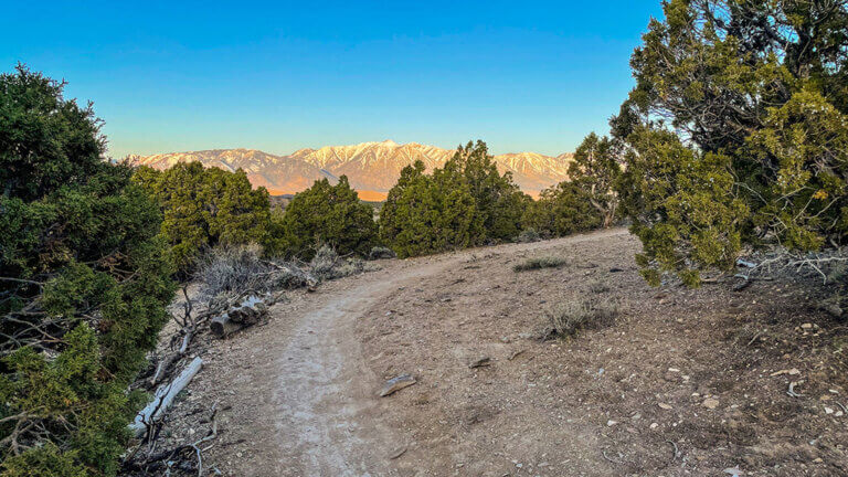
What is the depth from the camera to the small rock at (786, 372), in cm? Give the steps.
Edges: (770, 373), (800, 372)
Real size across the view ≈ 30.1 cm
Size in pixels = sqrt((800 - 770)^2 + (373 - 372)^2) = 30 px
Focal length ≈ 430 px
Depth = focal length * real size / size in pixels = 430 * 30.1 / 30 = 431.4 cm
